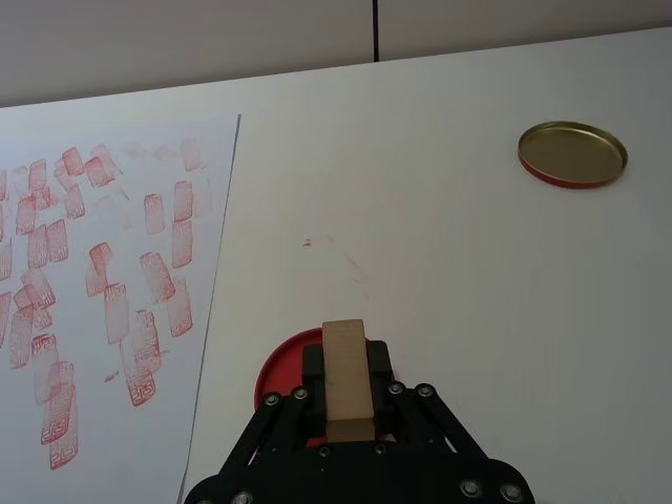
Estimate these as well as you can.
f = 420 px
closer one (pixel (26,175), pixel (206,42)) = Pixel (26,175)
depth at pixel (15,66) = 40.3 cm
camera depth of pixel (67,19) = 37.3 cm
depth reading for pixel (461,323) = 23.2 cm
pixel (358,117) vs pixel (554,247) nearer = Pixel (554,247)
pixel (26,175) / pixel (554,247) distance = 40.5 cm
straight-line distance pixel (67,19) to pixel (206,42) = 12.2 cm
pixel (358,117) to pixel (461,323) dist = 19.8 cm
